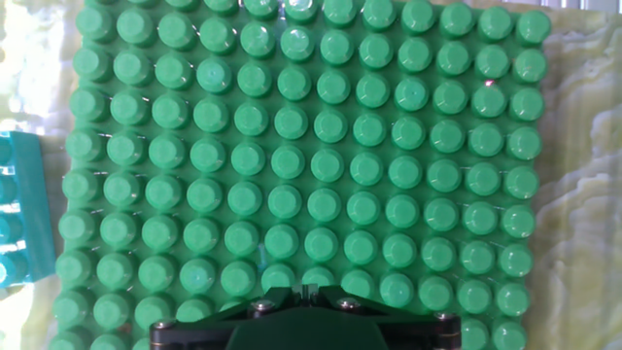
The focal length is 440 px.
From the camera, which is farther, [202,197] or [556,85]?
[556,85]

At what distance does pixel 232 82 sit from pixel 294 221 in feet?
0.404

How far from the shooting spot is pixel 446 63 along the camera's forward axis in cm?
35.5

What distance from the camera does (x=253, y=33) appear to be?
1.143ft

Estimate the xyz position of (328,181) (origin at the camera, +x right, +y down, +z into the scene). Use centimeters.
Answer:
(1.1, 0.8, 35.1)

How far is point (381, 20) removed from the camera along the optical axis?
351 mm

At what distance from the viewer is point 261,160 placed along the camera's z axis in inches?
13.72

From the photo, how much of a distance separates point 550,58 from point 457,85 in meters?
0.136

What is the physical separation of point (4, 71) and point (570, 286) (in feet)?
1.847

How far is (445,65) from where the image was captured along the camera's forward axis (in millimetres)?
355

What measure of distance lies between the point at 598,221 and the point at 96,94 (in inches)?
18.18

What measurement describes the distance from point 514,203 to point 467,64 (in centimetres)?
12.1

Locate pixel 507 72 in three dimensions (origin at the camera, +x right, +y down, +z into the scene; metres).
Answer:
(0.161, -0.082, 0.366)

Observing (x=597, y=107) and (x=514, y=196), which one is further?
(x=597, y=107)

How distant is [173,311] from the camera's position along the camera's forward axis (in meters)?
0.349

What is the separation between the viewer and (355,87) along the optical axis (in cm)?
35.8

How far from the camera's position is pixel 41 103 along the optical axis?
400mm

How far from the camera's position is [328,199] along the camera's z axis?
34.8cm

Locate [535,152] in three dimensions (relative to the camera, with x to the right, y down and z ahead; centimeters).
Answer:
(18.0, -1.5, 35.9)

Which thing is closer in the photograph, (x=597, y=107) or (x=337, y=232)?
(x=337, y=232)

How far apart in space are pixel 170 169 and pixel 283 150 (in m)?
0.092
